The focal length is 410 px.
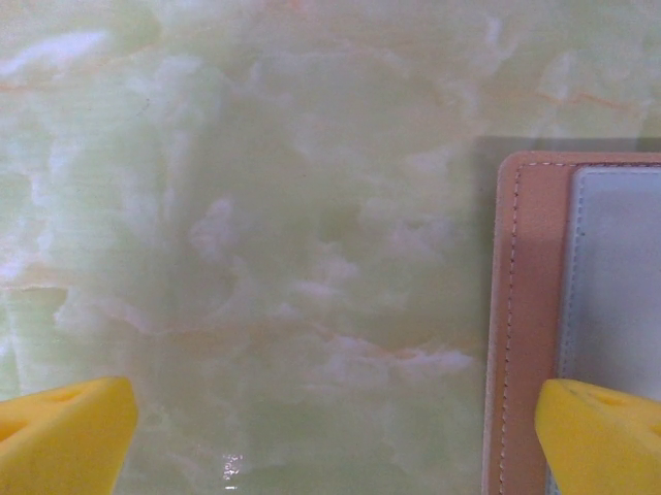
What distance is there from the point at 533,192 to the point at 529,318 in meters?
0.030

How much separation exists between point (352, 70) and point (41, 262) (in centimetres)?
9.3

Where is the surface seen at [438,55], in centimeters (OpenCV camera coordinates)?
(2.7, -4.8, 10.0)

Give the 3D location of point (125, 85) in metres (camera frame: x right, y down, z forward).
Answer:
(-0.052, -0.041, 0.103)

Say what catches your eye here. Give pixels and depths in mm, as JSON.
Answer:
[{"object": "holder", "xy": [527, 309], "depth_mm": 95}]

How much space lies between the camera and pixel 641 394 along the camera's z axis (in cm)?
9.2

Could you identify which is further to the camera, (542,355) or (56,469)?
(542,355)

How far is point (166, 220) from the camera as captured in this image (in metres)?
0.102

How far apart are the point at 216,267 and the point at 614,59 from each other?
110 mm

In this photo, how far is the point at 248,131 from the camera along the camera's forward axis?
0.101m

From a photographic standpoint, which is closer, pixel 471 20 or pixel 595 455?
pixel 595 455

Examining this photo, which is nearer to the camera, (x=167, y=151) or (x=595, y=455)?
(x=595, y=455)

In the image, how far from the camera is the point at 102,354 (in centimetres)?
10.2

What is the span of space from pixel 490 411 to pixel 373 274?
4.4cm

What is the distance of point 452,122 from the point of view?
0.100 meters

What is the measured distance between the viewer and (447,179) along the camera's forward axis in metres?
0.099

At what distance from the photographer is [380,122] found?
0.329ft

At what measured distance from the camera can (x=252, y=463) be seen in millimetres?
101
